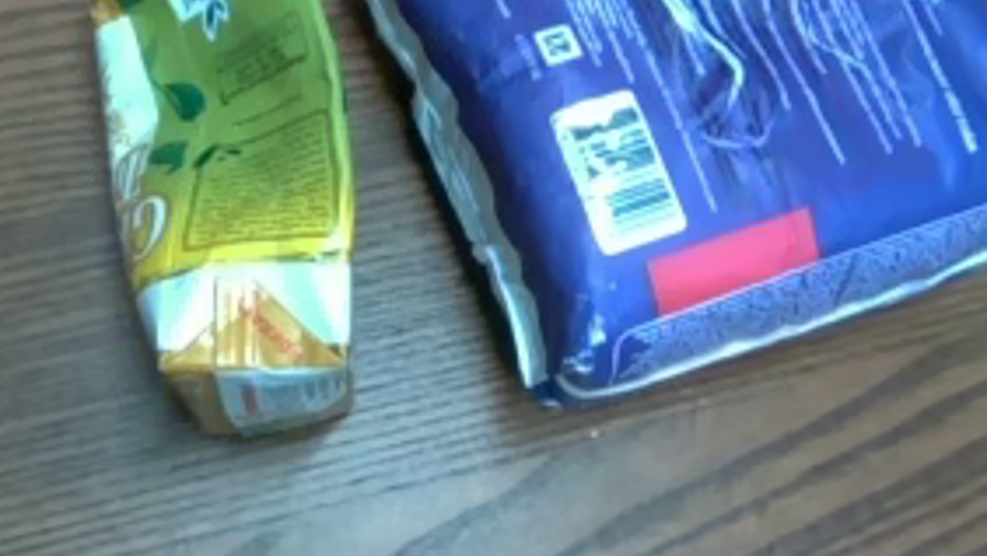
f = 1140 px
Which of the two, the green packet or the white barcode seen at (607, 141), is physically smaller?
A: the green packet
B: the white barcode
B: the white barcode
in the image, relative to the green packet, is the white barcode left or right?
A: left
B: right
B: right
